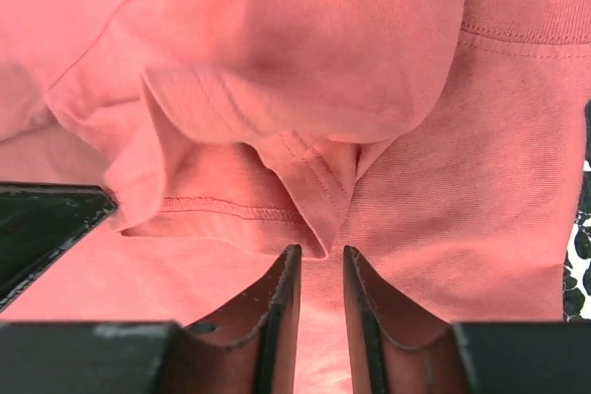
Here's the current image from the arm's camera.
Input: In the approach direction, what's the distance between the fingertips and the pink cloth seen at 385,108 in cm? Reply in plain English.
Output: Along the gripper's pointing direction, the pink cloth seen at 385,108 lies ahead of the fingertips by 5.2 cm.
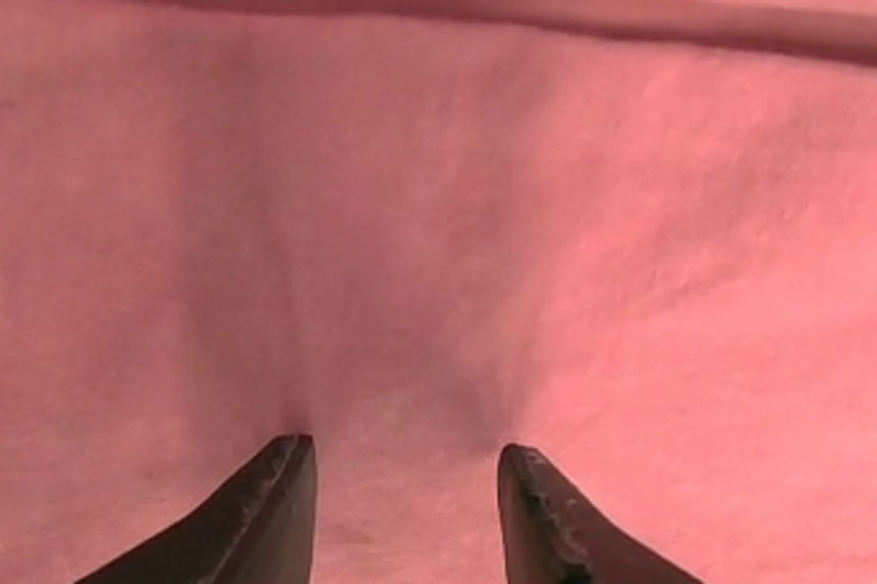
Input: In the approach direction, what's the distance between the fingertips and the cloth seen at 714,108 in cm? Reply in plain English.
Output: Along the gripper's pointing direction, the cloth seen at 714,108 lies ahead of the fingertips by 3.2 cm.
